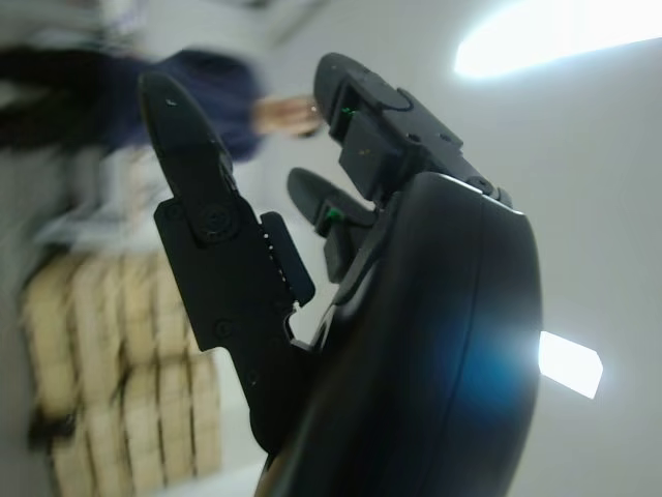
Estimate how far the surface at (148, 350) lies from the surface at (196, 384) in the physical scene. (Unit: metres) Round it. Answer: 0.6 meters.
